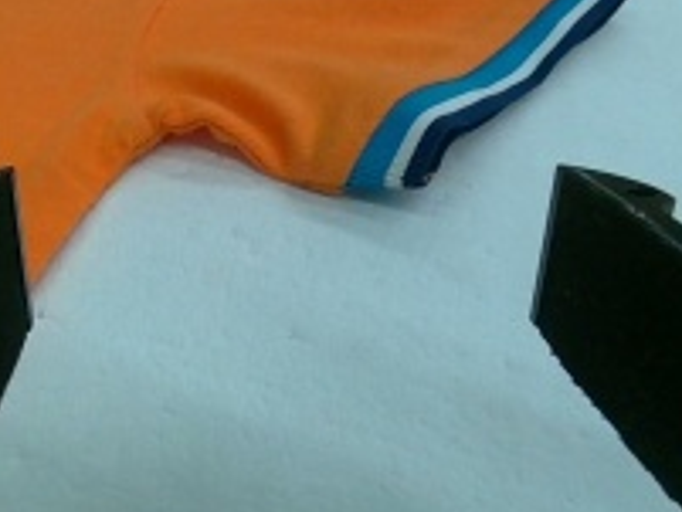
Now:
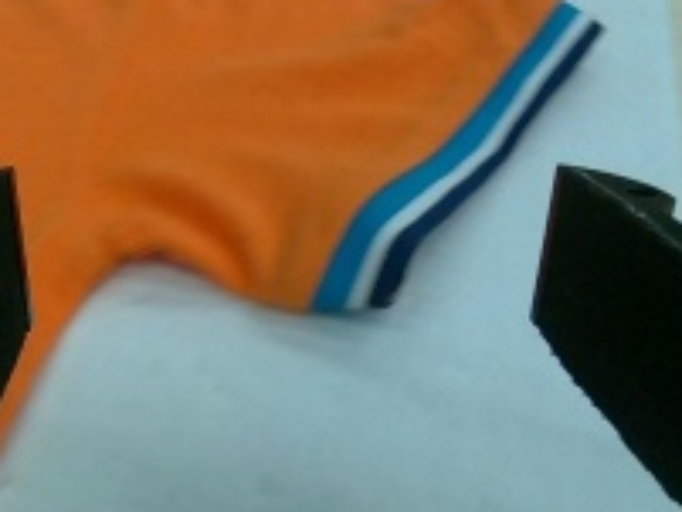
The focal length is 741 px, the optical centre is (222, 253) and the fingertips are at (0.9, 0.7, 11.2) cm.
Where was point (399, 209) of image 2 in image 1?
[436, 103]
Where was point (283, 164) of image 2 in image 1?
[323, 69]
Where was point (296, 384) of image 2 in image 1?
[329, 252]
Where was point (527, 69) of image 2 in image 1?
[562, 11]
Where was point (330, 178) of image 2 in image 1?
[369, 82]
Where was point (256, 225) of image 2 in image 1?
[296, 113]
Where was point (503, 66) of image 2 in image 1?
[539, 6]
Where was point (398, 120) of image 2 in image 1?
[435, 44]
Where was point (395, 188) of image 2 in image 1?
[432, 90]
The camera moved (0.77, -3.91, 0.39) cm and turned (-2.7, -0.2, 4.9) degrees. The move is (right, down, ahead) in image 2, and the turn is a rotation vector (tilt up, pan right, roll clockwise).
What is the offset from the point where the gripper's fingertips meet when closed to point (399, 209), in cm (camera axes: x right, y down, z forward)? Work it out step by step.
Match in image 1: (436, 103)
Lens distortion: small
Without the rotation = (436, 103) rotated by (2.7, 0.2, -4.9) degrees = (426, 48)
Parallax in y = 48 − 209 = -161 px
Pixels from centre = 48 − 253 = -205 px
Depth = (focal length × move down − pixels from centre × move ahead) ÷ parallax = (741 × (-3.91) − (-205) × 0.39) ÷ (-161) = (-2897.31 − (-79.95)) ÷ (-161) = -2817.36 ÷ (-161) = 17.5 cm
Right of the camera = (x − centre x) × depth ÷ focal length = (399 − 222) × 17.5 ÷ 741 = 4.2 cm
Down from the camera = (y − centre y) × depth ÷ focal length = (209 − 253) × 17.5 ÷ 741 = -1.0 cm
From the fingertips = (right, down, depth) − fingertips = (4.2, -1.0, 17.5) − (0.9, 0.7, 11.2) = (3.3, -1.7, 6.3) cm
Between the fingers? no
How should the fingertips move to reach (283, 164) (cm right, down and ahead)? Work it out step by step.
Match in image 1: (323, 69)
Lens distortion: small
Without the rotation = (323, 69) rotated by (2.7, 0.2, -4.9) degrees = (309, 23)
Parallax in y = 23 − 164 = -141 px
Pixels from centre = 23 − 253 = -230 px
Depth = (focal length × move down − pixels from centre × move ahead) ÷ parallax = (741 × (-3.91) − (-230) × 0.39) ÷ (-141) = (-2897.31 − (-89.7)) ÷ (-141) = -2807.61 ÷ (-141) = 19.9 cm
Right of the camera = (x − centre x) × depth ÷ focal length = (283 − 222) × 19.9 ÷ 741 = 1.6 cm
Down from the camera = (y − centre y) × depth ÷ focal length = (164 − 253) × 19.9 ÷ 741 = -2.4 cm
From the fingertips = (right, down, depth) − fingertips = (1.6, -2.4, 19.9) − (0.9, 0.7, 11.2) = (0.7, -3.1, 8.7) cm
Between the fingers? no
